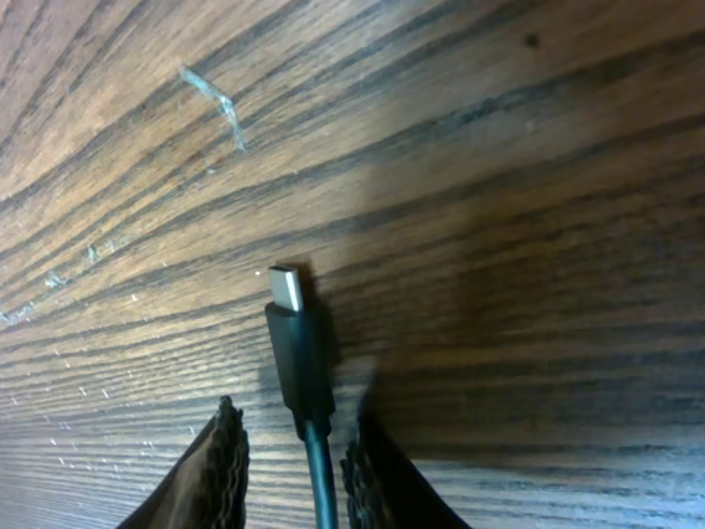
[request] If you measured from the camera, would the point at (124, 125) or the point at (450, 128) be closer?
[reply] point at (450, 128)
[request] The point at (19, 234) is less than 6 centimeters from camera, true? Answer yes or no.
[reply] no
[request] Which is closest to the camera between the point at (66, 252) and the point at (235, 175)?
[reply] point at (235, 175)
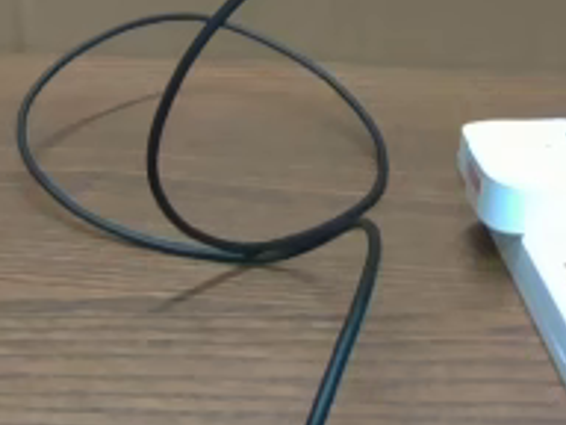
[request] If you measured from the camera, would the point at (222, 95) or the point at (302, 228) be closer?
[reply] point at (302, 228)
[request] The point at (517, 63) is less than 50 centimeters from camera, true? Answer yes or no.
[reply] no
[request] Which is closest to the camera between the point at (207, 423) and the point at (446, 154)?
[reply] point at (207, 423)
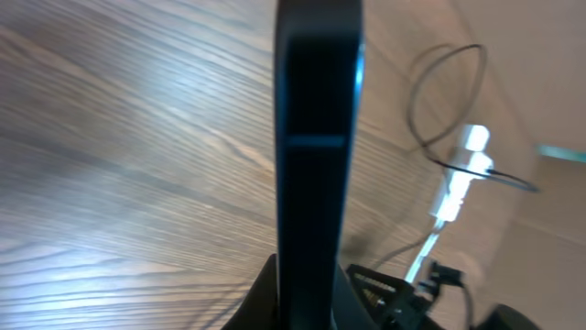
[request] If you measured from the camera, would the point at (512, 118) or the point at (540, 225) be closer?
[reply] point at (512, 118)
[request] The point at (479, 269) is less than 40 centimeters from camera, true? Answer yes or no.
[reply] no
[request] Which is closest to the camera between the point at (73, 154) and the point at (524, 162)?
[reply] point at (73, 154)
